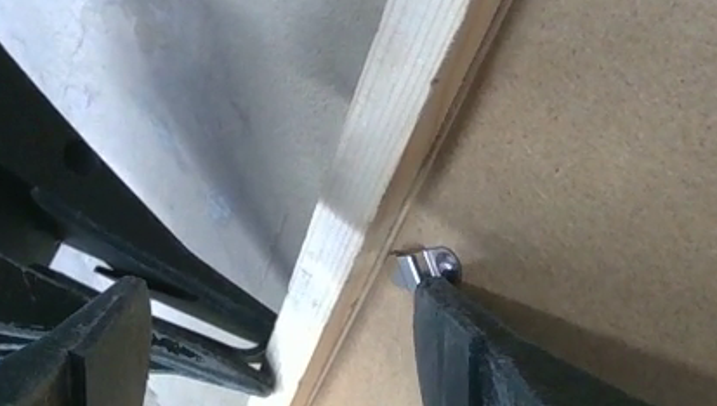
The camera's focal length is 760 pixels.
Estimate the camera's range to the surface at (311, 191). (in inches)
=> about 7.8 in
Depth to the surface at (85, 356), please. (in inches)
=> about 3.8 in
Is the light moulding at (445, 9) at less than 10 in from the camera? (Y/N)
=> Y
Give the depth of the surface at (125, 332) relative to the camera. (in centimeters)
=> about 11.9 cm
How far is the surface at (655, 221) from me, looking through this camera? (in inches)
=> about 4.3 in
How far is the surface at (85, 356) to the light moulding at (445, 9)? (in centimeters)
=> about 7.2 cm
